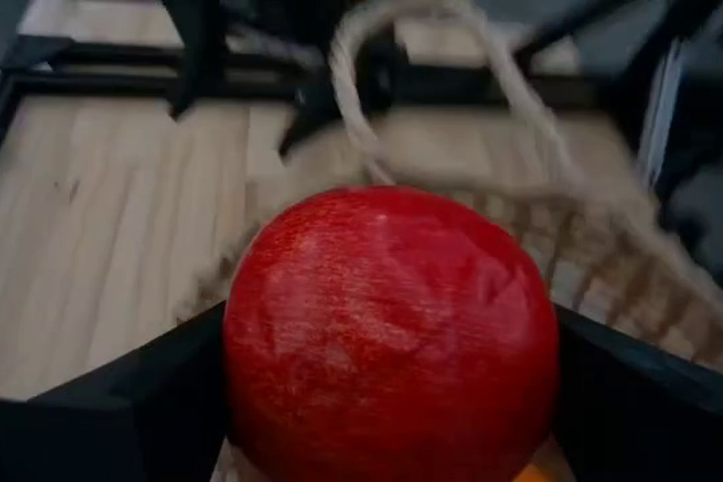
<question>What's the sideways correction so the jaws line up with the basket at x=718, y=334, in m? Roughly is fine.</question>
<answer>About 0.13 metres right.</answer>
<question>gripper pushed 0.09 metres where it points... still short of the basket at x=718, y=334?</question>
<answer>Nope</answer>
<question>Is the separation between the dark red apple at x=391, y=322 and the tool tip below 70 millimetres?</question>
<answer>Yep</answer>
